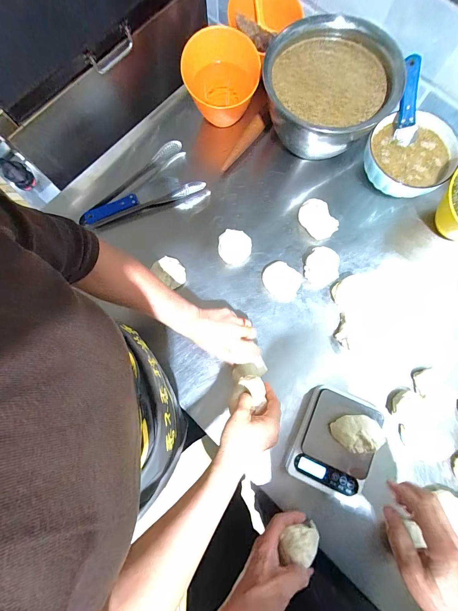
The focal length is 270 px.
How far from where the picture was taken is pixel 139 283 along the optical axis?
416 millimetres

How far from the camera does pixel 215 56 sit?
0.591 metres

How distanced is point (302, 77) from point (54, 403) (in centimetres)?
71.9

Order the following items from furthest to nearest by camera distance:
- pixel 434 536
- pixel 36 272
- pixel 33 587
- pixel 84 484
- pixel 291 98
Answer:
pixel 291 98 > pixel 434 536 > pixel 36 272 > pixel 84 484 > pixel 33 587

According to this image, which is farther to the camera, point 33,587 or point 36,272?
point 36,272

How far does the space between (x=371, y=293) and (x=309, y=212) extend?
218mm

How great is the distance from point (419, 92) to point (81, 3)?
2.449ft

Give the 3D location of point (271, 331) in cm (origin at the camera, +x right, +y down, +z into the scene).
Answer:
(8.8, 5.3, 55.8)

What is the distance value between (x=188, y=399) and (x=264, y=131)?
0.643 meters

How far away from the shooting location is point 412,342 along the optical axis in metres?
0.568

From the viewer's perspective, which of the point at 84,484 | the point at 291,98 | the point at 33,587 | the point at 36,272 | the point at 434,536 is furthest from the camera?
the point at 291,98

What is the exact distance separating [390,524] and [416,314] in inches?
15.56

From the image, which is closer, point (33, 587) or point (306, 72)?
point (33, 587)

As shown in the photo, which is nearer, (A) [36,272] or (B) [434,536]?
(A) [36,272]

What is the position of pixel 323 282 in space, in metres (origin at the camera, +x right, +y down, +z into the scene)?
(0.202, -0.048, 0.578)

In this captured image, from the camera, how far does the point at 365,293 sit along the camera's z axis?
22.51 inches

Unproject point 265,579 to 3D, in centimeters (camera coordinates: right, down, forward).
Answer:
(4.9, 36.2, 35.9)

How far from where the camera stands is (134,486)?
22.6 centimetres

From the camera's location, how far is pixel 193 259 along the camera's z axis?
0.586 meters

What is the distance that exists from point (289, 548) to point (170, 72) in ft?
3.264

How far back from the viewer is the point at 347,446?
453 millimetres

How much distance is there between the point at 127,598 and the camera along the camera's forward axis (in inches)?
10.22

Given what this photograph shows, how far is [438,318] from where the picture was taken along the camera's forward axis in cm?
58.1
